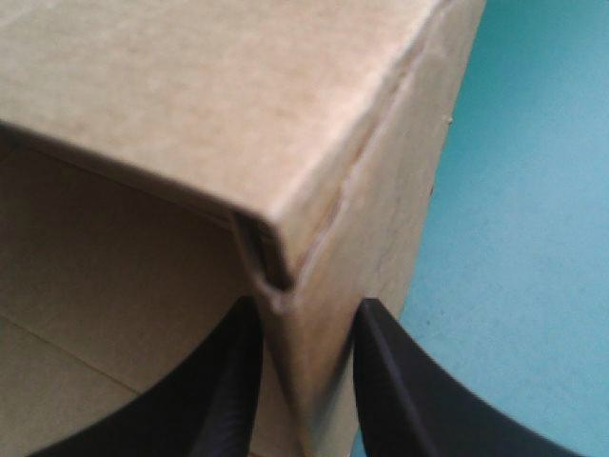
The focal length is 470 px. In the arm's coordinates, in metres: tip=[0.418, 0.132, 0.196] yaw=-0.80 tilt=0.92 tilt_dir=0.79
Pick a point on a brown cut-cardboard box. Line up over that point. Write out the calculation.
Brown cut-cardboard box: pixel (204, 154)
Going straight down, the gripper lands at: (308, 330)
Error right in the picture ≈ -0.013 m
Error up in the picture ≈ 0.003 m
Picture right, in the arm's axes = (cos(yaw), sin(yaw)) = (cos(-0.80), sin(-0.80)) = (0.697, -0.717)
Picture up, in the arm's axes = (-sin(yaw), cos(yaw)) = (0.717, 0.697)
Move = error right × picture right + error up × picture up = -0.013 × (0.697, -0.717) + 0.003 × (0.717, 0.697) = (-0.007, 0.011) m
New position = tip + move = (0.418, 0.132) + (-0.007, 0.011) = (0.411, 0.143) m
Distance to move = √((-0.007)² + 0.011²) = 0.013 m
Lined up before the move (within 0.02 m)? 0.013 < 0.02, so yes
